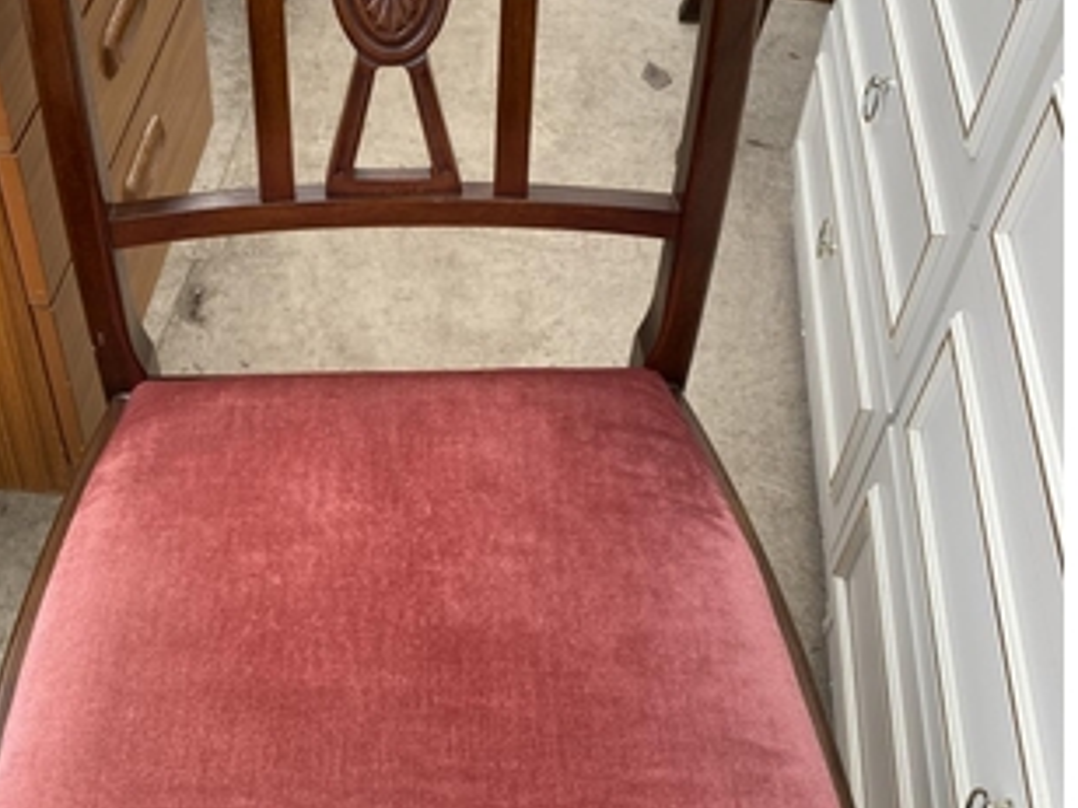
1. What's the range from the camera to the pink velvet seat cushion in cm? A rough figure will do. Don't use digits.
one hundred fourteen centimetres
